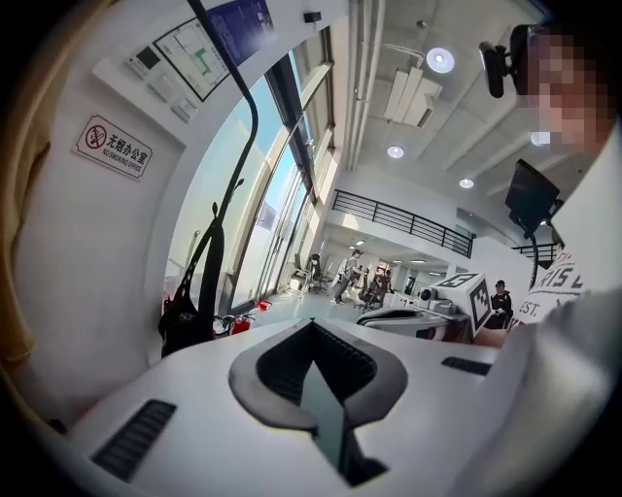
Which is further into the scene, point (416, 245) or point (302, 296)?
point (416, 245)
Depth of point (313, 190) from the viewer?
348 centimetres
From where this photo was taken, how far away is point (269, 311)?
229 centimetres
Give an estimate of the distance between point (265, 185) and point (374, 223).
456 centimetres
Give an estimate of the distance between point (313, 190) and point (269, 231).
193 centimetres
